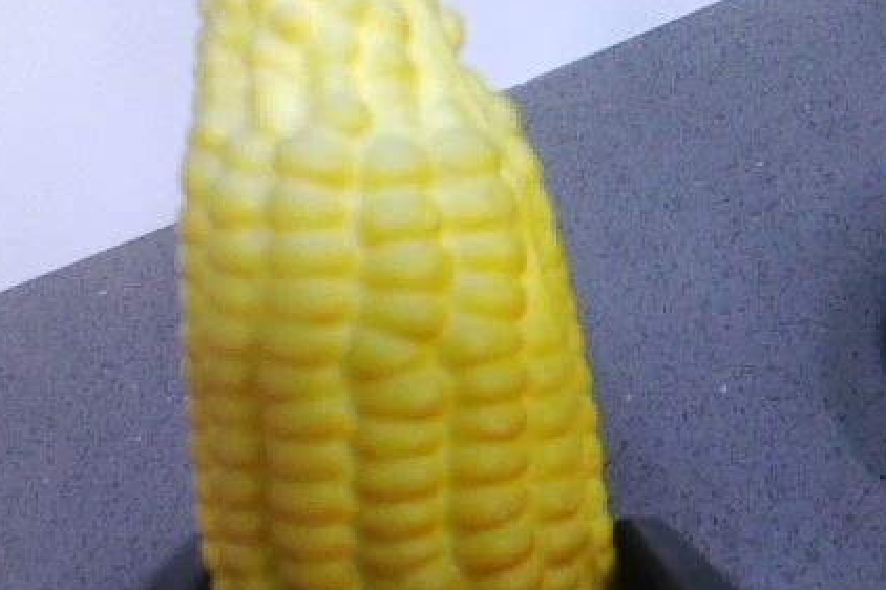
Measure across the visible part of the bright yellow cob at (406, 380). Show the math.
Physical span ~ 3.8 cm
Opposite edges: (193, 400), (584, 364)
Span in pixels = sqrt((584 - 193)**2 + (400 - 364)**2) = 393 px
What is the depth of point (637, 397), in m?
0.52
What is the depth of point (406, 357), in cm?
8.9
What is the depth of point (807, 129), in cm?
59.2
